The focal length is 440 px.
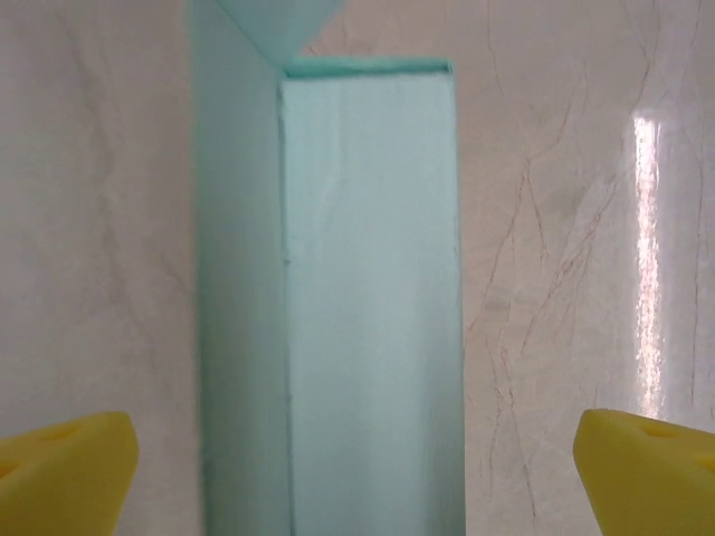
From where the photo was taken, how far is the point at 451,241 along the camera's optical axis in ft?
0.312

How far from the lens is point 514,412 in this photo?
0.193m

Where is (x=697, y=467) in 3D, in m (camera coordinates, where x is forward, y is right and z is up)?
(0.066, 0.053, -0.030)

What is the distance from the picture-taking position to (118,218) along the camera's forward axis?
8.72 inches

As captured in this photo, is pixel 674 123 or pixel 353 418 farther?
pixel 674 123

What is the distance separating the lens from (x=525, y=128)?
0.626ft

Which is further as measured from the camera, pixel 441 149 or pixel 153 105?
pixel 153 105

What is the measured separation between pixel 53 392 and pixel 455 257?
23.3 centimetres

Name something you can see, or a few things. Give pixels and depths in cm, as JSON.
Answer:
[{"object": "raised strip", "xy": [369, 292], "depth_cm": 9.7}]

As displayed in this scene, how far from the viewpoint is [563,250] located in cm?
18.9

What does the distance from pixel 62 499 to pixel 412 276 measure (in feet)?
0.247

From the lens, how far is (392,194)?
0.317 ft

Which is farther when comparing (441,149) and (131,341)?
(131,341)

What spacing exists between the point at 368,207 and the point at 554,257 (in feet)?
0.411

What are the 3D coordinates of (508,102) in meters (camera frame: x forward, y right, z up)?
(0.192, 0.069, 0.074)

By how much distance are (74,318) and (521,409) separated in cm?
22.4

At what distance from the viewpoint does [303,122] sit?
0.100 metres

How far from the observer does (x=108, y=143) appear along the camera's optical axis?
0.729 ft
